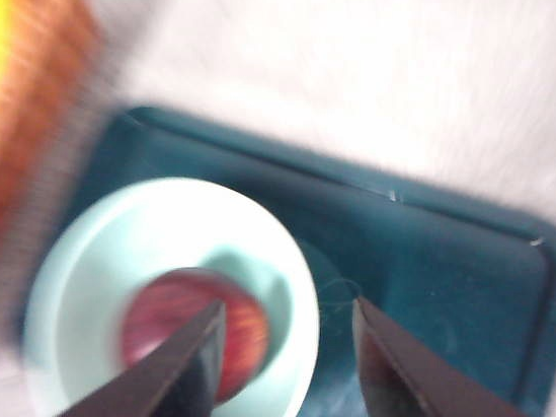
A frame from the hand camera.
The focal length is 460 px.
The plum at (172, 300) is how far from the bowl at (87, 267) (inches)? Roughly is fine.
I'd say 2 inches.

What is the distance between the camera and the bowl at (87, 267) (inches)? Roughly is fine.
Close to 8 inches.

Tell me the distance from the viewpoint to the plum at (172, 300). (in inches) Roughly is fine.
It's 7 inches away.

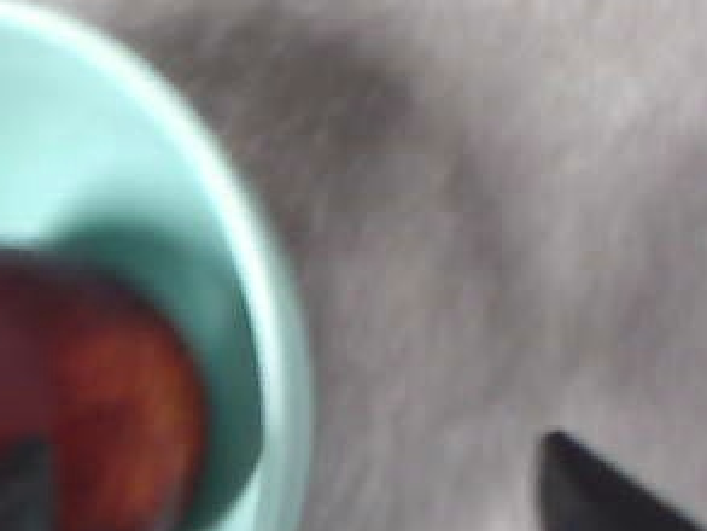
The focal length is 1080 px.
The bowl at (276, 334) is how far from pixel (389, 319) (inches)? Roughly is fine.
I'd say 2 inches.

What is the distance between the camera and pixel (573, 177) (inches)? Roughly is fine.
Close to 7 inches.

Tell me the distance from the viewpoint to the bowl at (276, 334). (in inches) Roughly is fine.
It's 6 inches away.

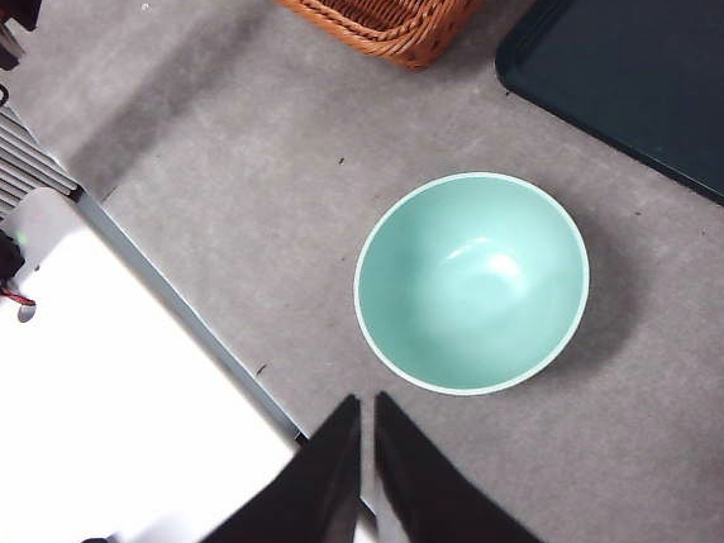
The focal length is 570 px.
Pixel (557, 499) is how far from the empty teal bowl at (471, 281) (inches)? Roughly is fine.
I'd say 5 inches.

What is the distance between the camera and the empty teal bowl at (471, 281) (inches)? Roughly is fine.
Close to 14 inches.

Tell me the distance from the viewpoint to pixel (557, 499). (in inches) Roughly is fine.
It's 12 inches away.

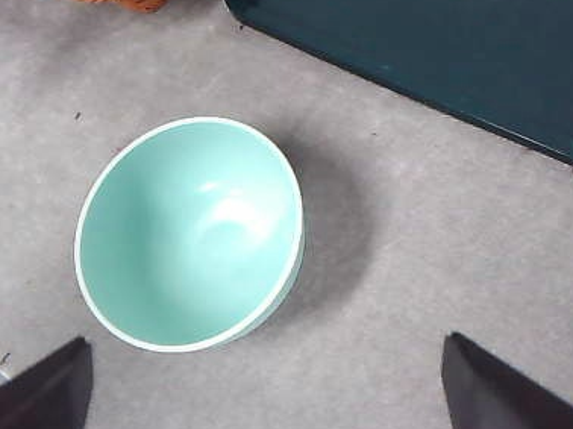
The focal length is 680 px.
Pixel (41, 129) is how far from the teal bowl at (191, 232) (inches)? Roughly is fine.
I'd say 6 inches.

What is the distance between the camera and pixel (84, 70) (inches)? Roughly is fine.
Close to 18 inches.

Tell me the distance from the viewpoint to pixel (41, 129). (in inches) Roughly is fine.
It's 18 inches away.

